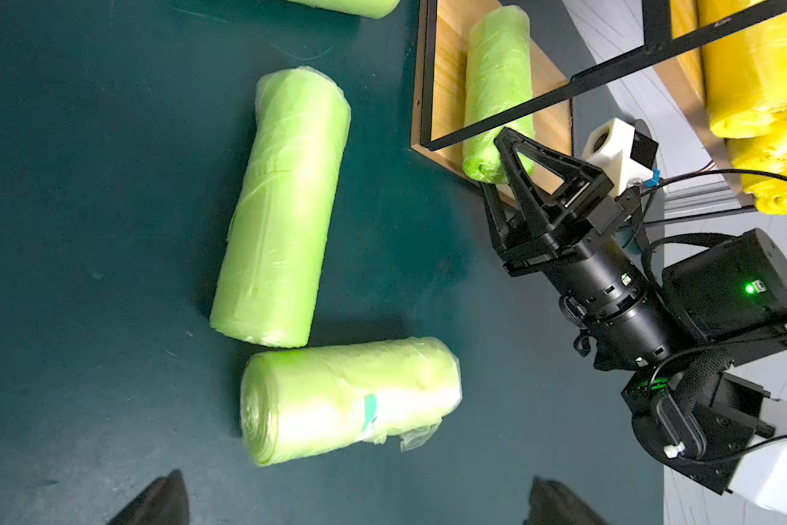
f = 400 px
Which direction in the picture, right or left, would the outermost yellow roll at (763,65) travel if it were pushed directly away from the gripper?
A: right B: left
-> A
To approach the light green roll at (327,398) from the side facing the outermost yellow roll at (763,65), do I come in from the right or left, in the camera view?
A: left B: right
-> B
Reading the image from its top edge downward, does the outermost yellow roll at (763,65) come after the light green roll at (327,398)?
A: no B: yes
-> A
